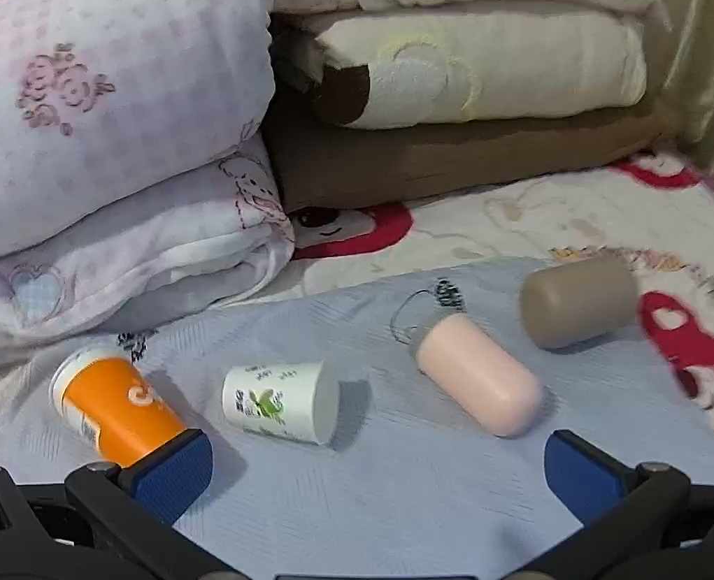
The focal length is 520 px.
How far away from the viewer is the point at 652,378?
1.480ft

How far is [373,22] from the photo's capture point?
0.536m

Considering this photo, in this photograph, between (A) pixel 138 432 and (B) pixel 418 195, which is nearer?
(A) pixel 138 432

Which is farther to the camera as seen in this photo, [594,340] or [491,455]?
[594,340]

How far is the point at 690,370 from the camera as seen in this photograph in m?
0.481

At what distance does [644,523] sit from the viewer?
7.0cm

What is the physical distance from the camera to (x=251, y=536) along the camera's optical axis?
35.4 centimetres

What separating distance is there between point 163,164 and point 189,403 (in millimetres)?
217

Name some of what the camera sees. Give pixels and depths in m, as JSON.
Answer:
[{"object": "light blue cloth", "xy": [366, 495], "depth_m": 0.379}, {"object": "taupe cup", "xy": [577, 304], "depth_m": 0.441}, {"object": "orange cup", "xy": [119, 402], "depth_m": 0.365}, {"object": "pink cup", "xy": [478, 381], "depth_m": 0.399}, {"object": "charm", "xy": [437, 301], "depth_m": 0.531}]

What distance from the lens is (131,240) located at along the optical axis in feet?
1.534

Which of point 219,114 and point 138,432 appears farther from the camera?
point 219,114

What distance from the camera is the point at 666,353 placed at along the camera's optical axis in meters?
0.501

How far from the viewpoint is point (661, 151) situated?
777 mm

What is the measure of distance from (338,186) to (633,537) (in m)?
0.578

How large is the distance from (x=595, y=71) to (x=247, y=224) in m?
0.502

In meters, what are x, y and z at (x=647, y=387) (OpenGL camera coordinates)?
(0.279, -0.091, -0.440)

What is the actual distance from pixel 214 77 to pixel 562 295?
357mm

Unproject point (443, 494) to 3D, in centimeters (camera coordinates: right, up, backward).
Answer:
(6.6, -15.7, -37.7)
